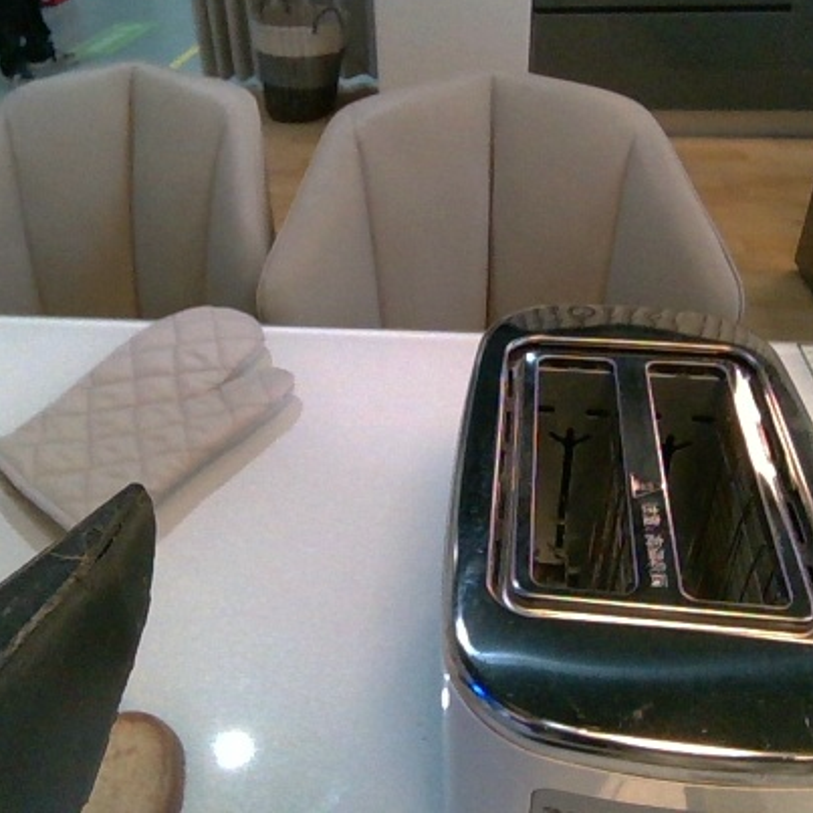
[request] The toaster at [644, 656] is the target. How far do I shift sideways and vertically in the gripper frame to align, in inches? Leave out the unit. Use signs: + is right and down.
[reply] (2.5, 5.8)
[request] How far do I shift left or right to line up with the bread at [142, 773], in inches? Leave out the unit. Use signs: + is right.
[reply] -5.3
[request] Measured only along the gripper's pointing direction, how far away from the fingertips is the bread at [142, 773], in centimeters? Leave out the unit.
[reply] 14.1
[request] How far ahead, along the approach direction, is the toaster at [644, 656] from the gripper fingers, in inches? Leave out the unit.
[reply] 3.7
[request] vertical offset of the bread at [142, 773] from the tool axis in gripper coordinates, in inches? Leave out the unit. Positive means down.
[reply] 11.4
